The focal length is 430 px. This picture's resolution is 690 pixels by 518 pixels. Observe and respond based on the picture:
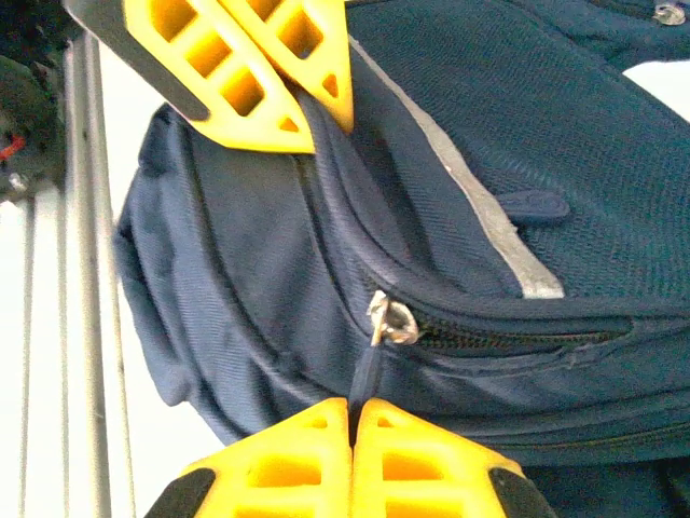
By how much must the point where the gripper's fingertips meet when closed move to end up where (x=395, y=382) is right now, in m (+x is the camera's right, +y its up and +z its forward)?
(0.013, 0.003, 0.022)

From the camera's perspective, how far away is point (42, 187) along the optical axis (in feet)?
1.233

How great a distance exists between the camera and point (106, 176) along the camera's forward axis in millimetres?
368

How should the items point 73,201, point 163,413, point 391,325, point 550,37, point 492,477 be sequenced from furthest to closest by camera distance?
point 73,201 > point 163,413 > point 550,37 > point 391,325 > point 492,477

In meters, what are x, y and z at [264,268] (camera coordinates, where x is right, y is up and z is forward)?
(-0.023, -0.001, 0.121)

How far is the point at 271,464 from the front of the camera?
71 millimetres

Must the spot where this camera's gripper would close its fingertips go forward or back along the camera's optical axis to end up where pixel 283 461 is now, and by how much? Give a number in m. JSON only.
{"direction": "back", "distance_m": 0.022}

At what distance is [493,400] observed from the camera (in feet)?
0.387

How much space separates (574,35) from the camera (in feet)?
0.672

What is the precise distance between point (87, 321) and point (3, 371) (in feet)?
0.225

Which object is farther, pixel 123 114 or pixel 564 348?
pixel 123 114

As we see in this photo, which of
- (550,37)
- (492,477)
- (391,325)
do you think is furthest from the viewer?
(550,37)

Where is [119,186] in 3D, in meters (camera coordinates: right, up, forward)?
(-0.192, 0.066, 0.358)

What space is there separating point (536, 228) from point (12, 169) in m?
0.443

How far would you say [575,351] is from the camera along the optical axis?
112 mm

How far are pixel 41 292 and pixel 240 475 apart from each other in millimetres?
346

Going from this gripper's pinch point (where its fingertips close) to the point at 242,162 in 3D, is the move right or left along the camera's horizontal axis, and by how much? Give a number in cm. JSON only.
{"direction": "left", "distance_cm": 3.3}

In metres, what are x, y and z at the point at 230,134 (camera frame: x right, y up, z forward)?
(-0.030, 0.034, 0.112)

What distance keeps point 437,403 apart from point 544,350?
32 millimetres

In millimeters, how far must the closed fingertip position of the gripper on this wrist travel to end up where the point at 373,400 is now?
10

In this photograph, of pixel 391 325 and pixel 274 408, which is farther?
pixel 274 408

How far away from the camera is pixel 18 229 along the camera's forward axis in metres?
0.361

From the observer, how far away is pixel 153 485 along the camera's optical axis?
0.812 ft

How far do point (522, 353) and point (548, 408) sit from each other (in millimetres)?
21

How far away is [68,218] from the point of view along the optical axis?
0.355m

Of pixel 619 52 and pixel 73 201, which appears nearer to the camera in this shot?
pixel 619 52

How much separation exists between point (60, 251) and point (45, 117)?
153 millimetres
